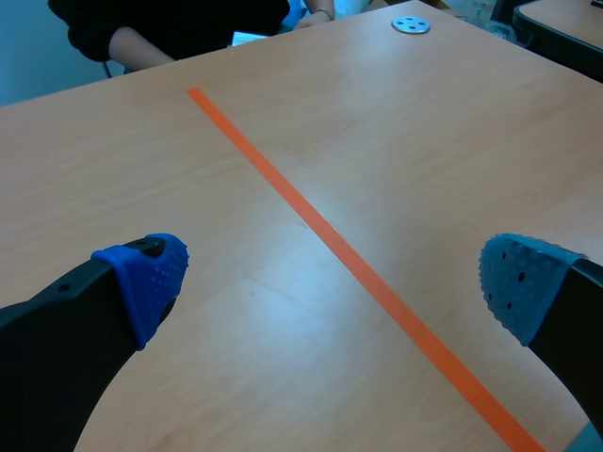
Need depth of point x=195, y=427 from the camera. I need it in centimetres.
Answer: Roughly 26.7 centimetres.
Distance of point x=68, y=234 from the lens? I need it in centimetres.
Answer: 36.8 centimetres from the camera.
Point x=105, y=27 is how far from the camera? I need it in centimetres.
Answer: I'd say 74.7 centimetres.
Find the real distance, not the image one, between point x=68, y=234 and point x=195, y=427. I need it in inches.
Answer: I get 9.2 inches.
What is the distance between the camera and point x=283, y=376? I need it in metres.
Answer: Roughly 0.292 metres.
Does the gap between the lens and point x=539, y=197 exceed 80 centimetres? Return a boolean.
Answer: false
